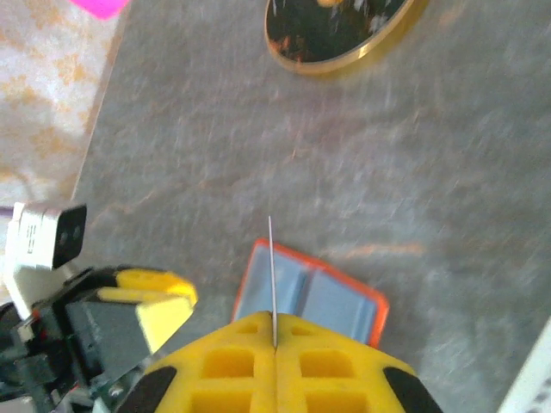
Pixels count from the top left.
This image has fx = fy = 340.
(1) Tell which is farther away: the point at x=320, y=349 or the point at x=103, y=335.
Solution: The point at x=103, y=335.
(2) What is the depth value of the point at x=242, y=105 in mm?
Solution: 354 mm.
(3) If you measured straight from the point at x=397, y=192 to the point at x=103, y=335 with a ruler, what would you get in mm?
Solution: 220 mm.
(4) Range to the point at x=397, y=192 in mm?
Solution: 239 mm.
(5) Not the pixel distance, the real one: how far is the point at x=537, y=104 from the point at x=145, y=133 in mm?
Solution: 435 mm.
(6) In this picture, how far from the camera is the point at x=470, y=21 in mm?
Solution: 228 mm.
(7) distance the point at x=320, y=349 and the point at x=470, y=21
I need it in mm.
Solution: 253 mm.
